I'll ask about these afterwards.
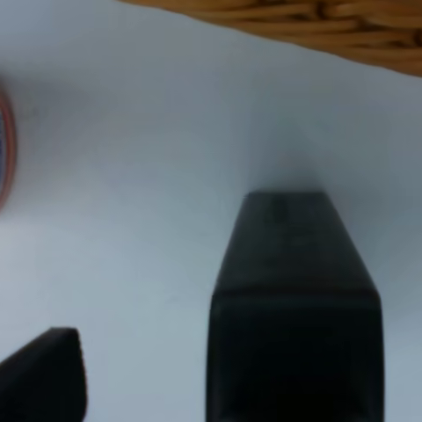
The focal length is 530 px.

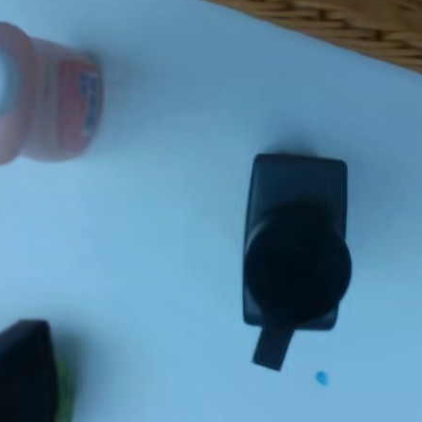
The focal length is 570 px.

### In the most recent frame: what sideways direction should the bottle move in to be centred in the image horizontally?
Right

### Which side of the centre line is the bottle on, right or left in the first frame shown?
Right

